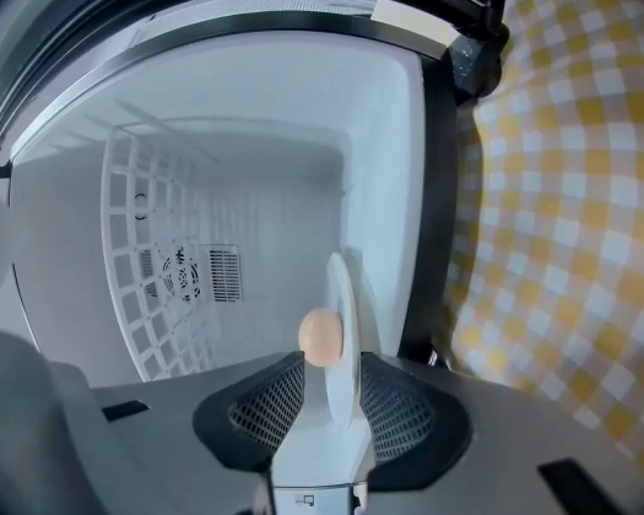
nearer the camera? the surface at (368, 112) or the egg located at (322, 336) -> The surface at (368, 112)
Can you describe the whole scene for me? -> A wrist camera looks past two dark gripper fingers into a white, box-like compartment with a white wire basket inside. A rounded, tan object and a thin, pale, plate-like piece are at the fingers. To the right, outside the compartment, is a yellow and white checked cloth.
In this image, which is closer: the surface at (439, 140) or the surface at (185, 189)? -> The surface at (439, 140)
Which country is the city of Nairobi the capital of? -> Kenya
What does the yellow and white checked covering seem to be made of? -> Fabric
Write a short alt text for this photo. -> A robot gripper reaches into a white, box-like interior holding a white wire basket, with an egg-like object near its fingertips.
